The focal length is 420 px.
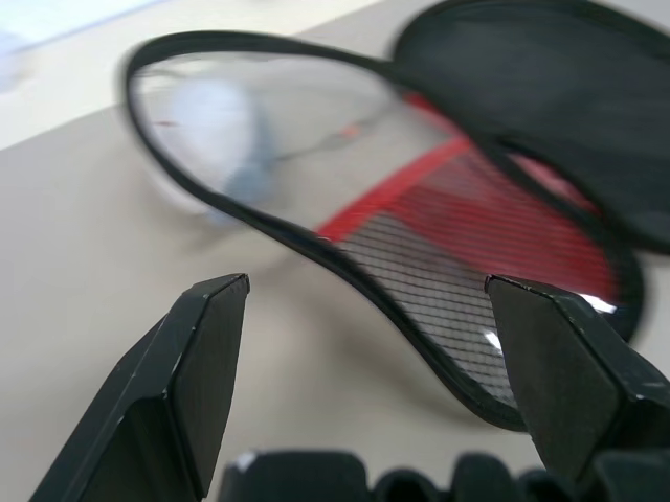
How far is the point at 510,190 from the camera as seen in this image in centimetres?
20.6

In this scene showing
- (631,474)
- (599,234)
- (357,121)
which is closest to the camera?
(631,474)

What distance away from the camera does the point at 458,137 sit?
234mm

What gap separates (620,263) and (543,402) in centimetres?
14.4

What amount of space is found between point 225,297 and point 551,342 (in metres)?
0.063

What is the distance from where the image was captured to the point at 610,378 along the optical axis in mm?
61

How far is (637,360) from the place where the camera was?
6.4cm

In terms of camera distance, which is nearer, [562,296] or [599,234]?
[562,296]

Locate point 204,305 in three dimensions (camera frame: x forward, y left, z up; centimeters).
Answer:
(7.4, 2.3, -1.0)

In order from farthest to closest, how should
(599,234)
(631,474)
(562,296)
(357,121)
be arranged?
(357,121), (599,234), (562,296), (631,474)

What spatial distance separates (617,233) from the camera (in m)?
0.193

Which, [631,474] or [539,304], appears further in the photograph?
[539,304]

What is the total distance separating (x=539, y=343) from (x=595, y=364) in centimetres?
1.5

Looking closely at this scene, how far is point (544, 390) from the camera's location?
7.7 centimetres

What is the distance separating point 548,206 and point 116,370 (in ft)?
0.660

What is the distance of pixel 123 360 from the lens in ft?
0.209

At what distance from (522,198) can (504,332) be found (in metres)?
0.131

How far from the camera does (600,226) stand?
19.6 cm

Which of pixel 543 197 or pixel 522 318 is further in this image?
pixel 543 197

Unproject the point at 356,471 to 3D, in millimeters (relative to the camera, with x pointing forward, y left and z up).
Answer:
(53, -3, -28)

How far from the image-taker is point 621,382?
6.0 centimetres

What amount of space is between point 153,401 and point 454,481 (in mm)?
42

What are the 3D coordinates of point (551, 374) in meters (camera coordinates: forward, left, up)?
(0.074, -0.039, -0.022)
